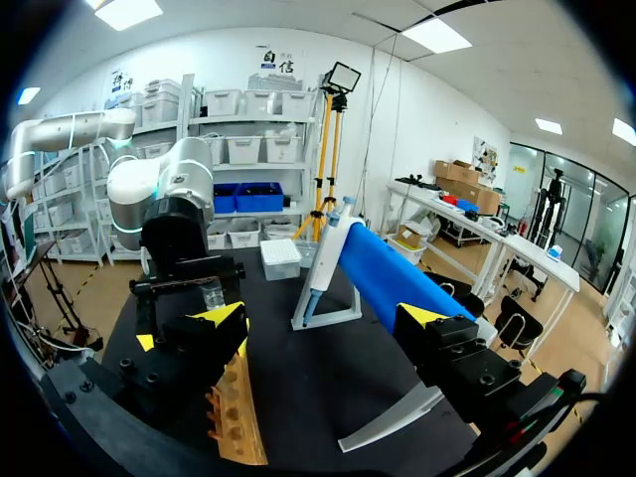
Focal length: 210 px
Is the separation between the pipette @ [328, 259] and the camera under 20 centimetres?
No
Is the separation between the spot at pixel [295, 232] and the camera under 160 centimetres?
No
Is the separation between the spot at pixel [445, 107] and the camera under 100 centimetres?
No
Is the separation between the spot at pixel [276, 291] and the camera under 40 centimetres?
No
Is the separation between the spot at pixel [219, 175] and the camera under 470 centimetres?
Yes
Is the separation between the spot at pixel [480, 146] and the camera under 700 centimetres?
Yes
